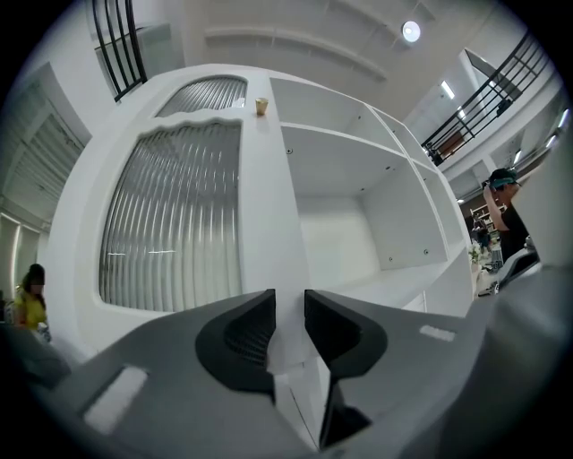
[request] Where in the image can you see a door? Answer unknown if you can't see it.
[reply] <260, 206>
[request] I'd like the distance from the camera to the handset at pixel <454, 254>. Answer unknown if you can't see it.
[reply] unknown
